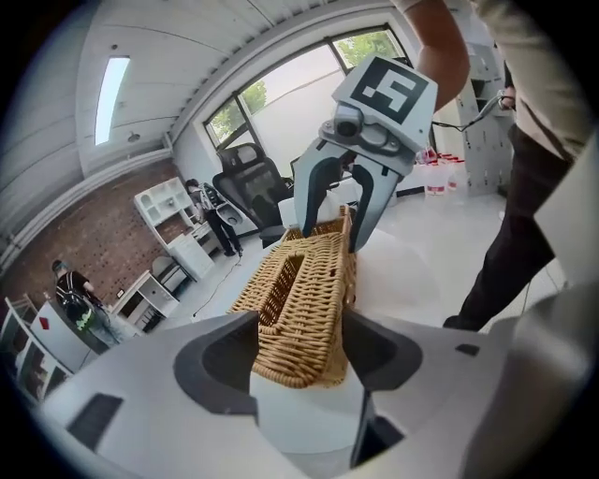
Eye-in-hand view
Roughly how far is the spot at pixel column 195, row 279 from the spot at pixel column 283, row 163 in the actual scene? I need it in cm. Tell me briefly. Approximately 270 centimetres.
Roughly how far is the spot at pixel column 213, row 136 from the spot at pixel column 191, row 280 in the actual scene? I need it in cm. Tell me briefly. Approximately 298 centimetres.
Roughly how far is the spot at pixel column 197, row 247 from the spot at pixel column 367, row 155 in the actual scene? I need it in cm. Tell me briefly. Approximately 295 centimetres.
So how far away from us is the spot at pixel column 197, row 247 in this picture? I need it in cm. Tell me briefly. 227 centimetres, roughly.
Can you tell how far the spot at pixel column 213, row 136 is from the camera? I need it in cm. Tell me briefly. 220 centimetres, roughly.
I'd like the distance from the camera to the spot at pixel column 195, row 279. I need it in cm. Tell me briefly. I'd estimate 225 centimetres.
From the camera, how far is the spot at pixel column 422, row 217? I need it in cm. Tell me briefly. It's 126 centimetres away.
